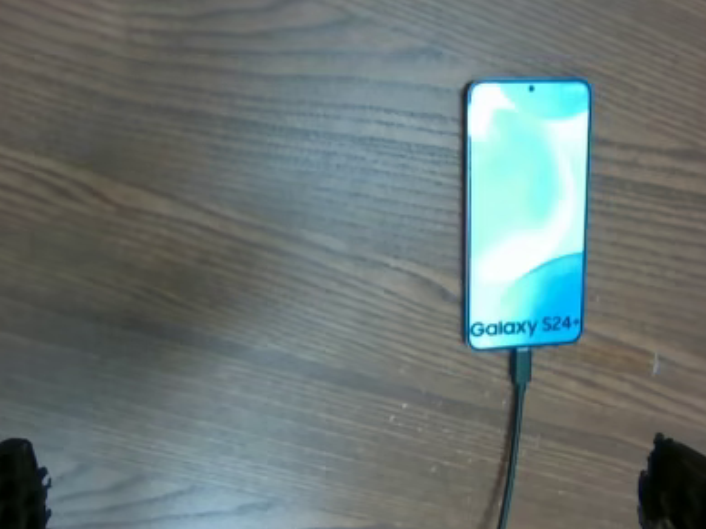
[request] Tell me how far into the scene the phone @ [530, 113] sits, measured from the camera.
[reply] about 0.335 m
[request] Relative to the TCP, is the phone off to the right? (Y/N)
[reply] Y
